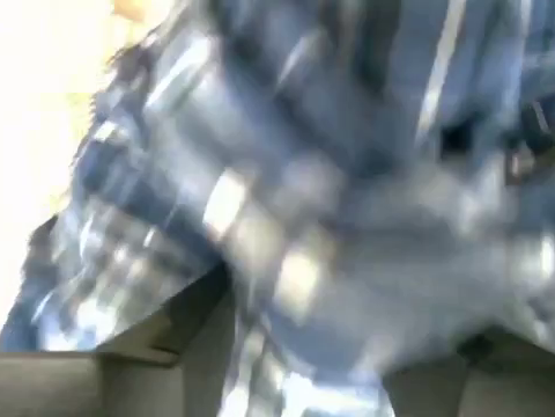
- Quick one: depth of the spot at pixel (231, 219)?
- Approximately 8.6 cm.
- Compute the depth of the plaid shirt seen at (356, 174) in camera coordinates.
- Approximately 8.9 cm.
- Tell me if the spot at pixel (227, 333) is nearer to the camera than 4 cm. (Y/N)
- N.
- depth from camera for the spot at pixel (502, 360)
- Approximately 5.6 cm.
